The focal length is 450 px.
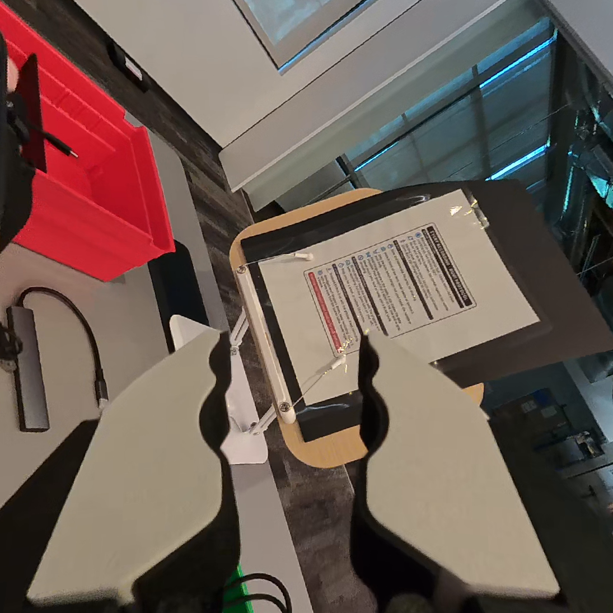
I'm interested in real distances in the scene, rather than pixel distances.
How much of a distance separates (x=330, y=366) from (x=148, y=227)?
0.912 feet

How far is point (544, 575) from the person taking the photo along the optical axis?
2.37 inches

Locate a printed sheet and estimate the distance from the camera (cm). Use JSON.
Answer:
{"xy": [403, 282], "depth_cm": 56.6}

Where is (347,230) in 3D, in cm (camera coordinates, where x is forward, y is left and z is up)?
(61.1, -5.3, 9.1)

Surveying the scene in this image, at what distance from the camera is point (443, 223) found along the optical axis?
592mm

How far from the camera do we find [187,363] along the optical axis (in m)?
0.11

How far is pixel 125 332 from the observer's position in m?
0.54

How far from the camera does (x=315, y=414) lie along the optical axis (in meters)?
0.51

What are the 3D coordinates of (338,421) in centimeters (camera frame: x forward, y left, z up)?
(50.1, -3.7, -13.6)

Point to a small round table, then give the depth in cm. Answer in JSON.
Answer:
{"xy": [321, 448], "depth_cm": 49.0}

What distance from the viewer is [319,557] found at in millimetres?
2030

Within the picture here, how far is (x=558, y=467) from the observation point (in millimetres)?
4801

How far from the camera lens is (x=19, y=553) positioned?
0.06m
